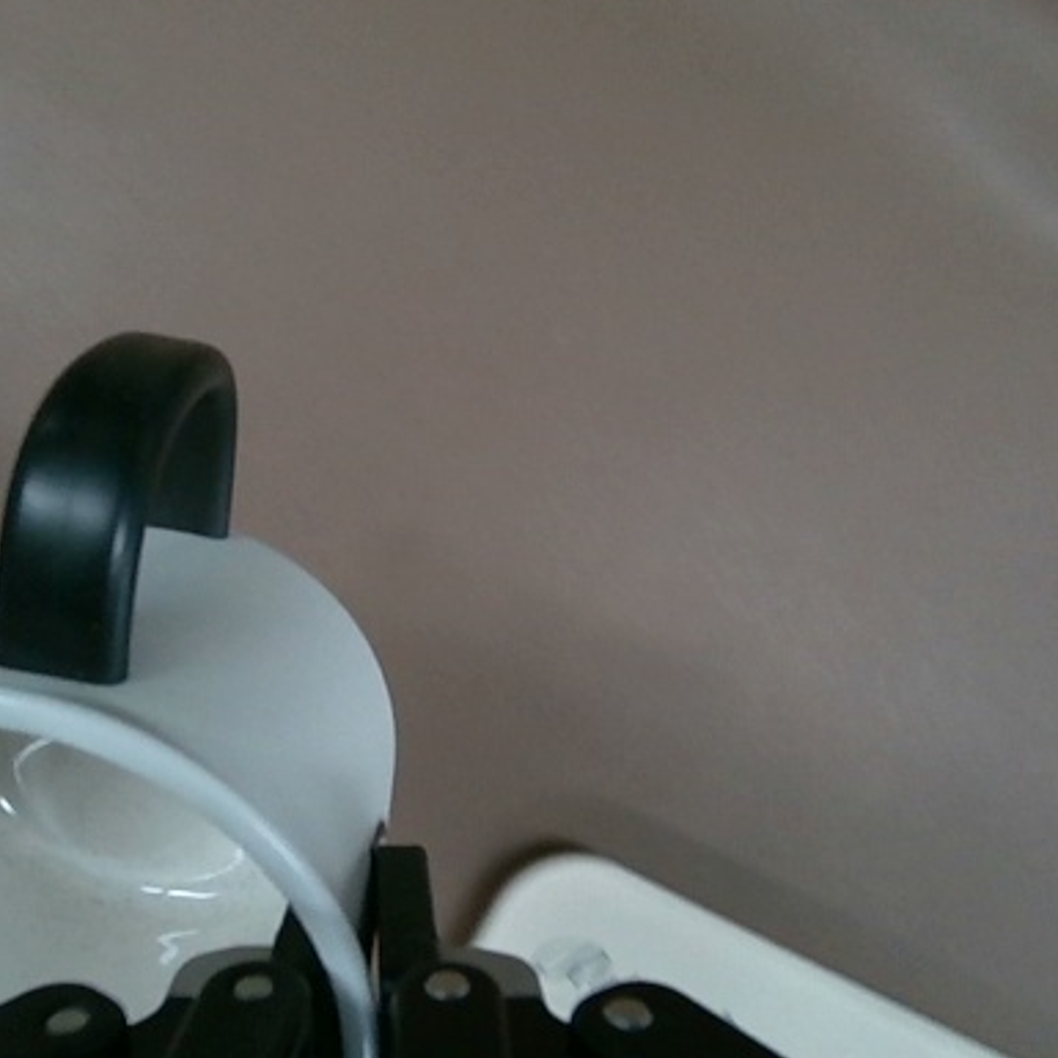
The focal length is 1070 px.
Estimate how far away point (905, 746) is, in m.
0.434
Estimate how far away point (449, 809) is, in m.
0.414
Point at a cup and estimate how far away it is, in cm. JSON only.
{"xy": [20, 806], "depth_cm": 19.8}
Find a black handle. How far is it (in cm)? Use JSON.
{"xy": [130, 446], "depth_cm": 12.4}
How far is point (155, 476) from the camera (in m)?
0.127
